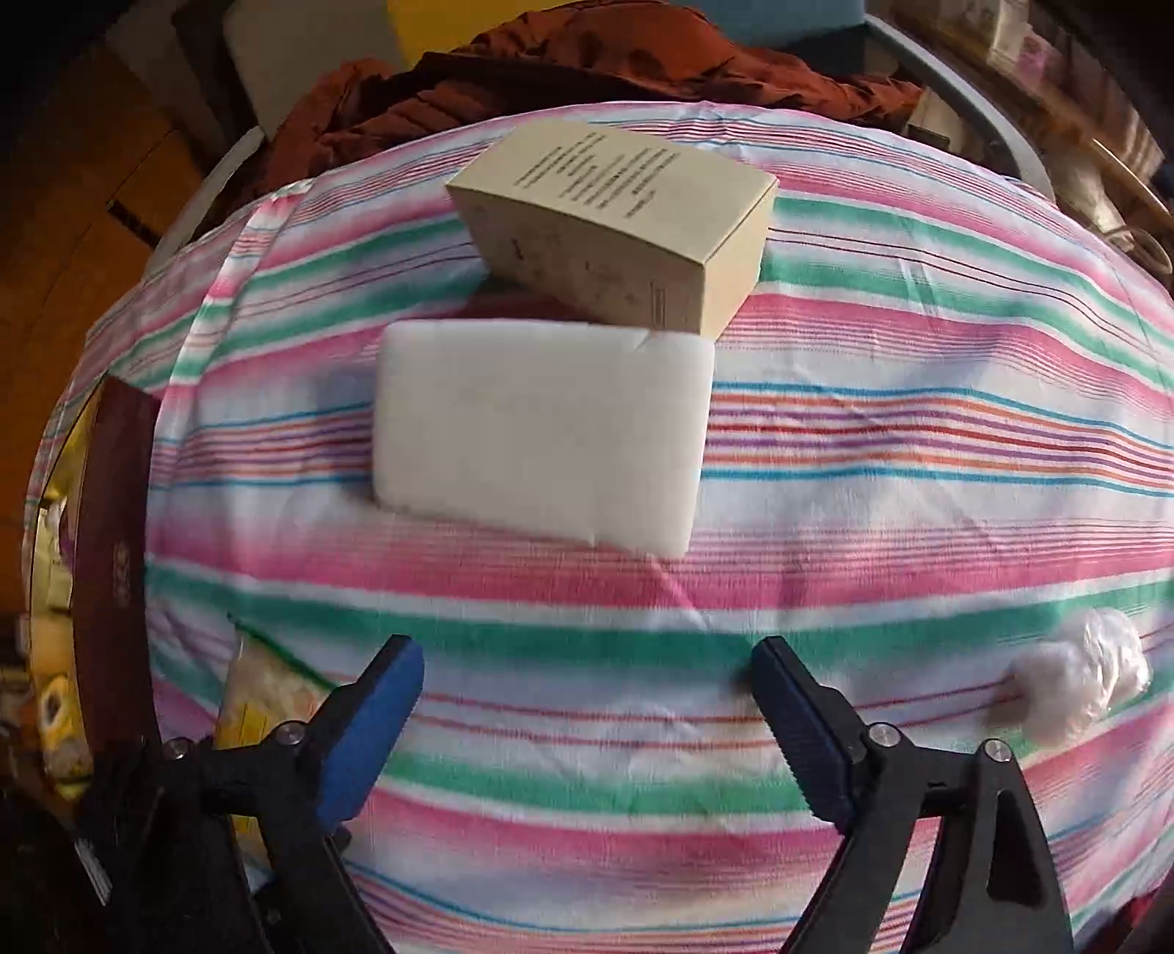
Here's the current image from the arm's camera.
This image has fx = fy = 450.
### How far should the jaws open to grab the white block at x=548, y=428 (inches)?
Approx. 2.5 inches.

